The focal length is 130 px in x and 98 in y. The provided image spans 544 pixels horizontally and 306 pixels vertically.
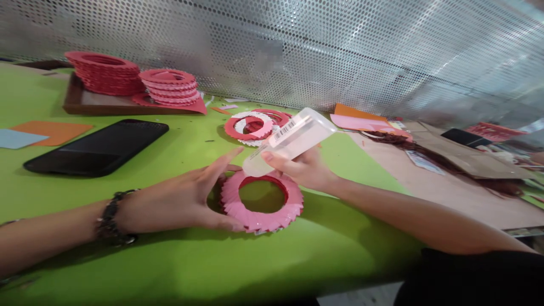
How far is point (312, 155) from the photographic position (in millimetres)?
158

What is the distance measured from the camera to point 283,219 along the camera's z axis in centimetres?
15.1

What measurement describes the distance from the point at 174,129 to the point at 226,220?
0.281 m

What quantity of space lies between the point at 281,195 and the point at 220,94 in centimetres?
57.0

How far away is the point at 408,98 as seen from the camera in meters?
0.990

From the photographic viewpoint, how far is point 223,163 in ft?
0.527

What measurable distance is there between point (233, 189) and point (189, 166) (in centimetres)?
9.8

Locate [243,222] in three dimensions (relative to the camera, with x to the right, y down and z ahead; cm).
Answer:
(-2.5, 9.6, 13.9)

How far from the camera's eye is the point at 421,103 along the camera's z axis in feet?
3.366

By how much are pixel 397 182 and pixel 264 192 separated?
1.012ft

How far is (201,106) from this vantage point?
0.387m

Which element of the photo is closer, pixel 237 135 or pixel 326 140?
pixel 237 135

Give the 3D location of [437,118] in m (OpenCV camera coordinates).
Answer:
(1.401, -0.366, 1.111)

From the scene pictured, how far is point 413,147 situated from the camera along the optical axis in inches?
19.49

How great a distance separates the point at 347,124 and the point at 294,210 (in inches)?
21.60

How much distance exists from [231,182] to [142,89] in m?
0.437

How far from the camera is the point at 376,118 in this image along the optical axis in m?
0.672

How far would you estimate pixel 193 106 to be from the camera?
367 mm

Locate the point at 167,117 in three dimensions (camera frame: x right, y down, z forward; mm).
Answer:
(-245, -112, 329)
